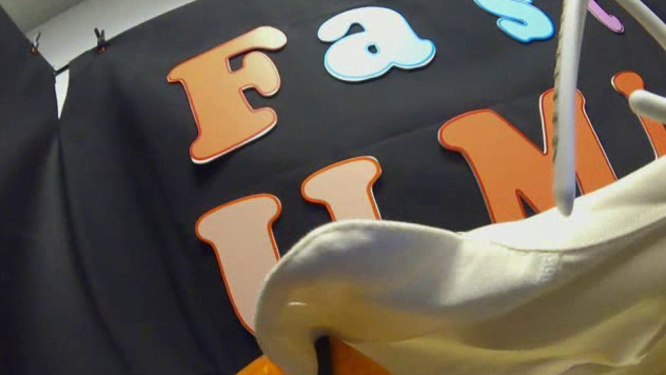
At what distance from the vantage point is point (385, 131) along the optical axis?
570 mm

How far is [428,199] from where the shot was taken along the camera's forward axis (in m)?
0.511

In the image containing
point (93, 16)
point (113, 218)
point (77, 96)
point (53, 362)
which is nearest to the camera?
point (53, 362)

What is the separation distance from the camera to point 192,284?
0.527 m

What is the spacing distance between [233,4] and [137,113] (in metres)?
0.448

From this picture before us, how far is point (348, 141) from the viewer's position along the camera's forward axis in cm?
57.4

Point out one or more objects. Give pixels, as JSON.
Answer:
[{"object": "white hanger", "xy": [570, 68]}, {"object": "cream garment", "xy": [578, 307]}]

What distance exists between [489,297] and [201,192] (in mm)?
556

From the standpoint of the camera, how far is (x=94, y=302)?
0.510 metres

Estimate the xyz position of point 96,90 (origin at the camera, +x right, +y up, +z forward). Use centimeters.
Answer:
(-63.5, 30.2, 71.2)

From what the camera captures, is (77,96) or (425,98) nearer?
(425,98)

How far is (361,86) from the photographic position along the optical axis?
621mm

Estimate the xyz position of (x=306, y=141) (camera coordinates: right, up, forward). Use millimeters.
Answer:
(-47, 92, 588)

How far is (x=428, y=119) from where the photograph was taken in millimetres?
565

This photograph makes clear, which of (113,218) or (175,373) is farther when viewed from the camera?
(113,218)

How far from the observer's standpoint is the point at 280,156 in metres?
0.583

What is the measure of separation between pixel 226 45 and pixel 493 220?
2.341 feet

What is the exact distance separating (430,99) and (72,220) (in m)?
0.789
